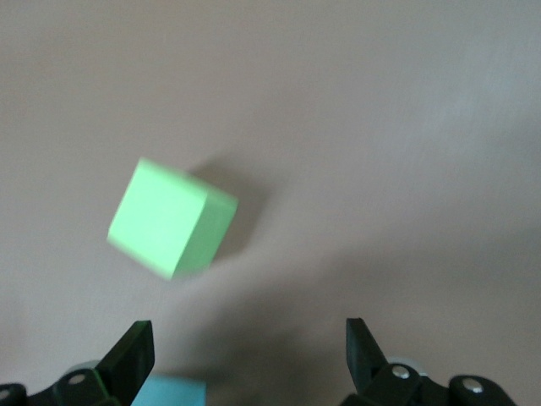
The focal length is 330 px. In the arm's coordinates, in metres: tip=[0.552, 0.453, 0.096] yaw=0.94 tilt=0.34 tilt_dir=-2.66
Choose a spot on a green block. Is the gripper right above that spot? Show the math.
Green block: at (172, 220)
Where the gripper would land: (295, 283)
Gap right in the picture ≈ -0.071 m
Gap up in the picture ≈ 0.051 m
Picture right, in the arm's axes = (cos(yaw), sin(yaw)) = (cos(0.94), sin(0.94)) = (0.590, 0.808)
Picture up, in the arm's axes = (-sin(yaw), cos(yaw)) = (-0.808, 0.590)
Move = gap right · picture right + gap up · picture up = -0.071 · (0.590, 0.808) + 0.051 · (-0.808, 0.590) = (-0.083, -0.027) m
Goal = tip + move = (0.552, 0.453) + (-0.083, -0.027) = (0.469, 0.426) m
Length of the move = √((-0.083)² + (-0.027)²) = 0.087 m
Lined up (within 0.02 m)? 0.087 ≥ 0.02, so no
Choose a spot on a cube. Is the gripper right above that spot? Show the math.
Cube: at (161, 391)
Where the gripper would land: (295, 283)
Gap right in the picture ≈ -0.123 m
Gap up in the picture ≈ -0.101 m
Picture right, in the arm's axes = (cos(yaw), sin(yaw)) = (cos(0.94), sin(0.94)) = (0.590, 0.808)
Picture up, in the arm's axes = (-sin(yaw), cos(yaw)) = (-0.808, 0.590)
Move = gap right · picture right + gap up · picture up = -0.123 · (0.590, 0.808) + (-0.101) · (-0.808, 0.590) = (0.009, -0.159) m
Goal = tip + move = (0.552, 0.453) + (0.009, -0.159) = (0.561, 0.294) m
Length of the move = √(0.009² + (-0.159)²) = 0.159 m
Lined up (within 0.02 m)? 0.159 ≥ 0.02, so no
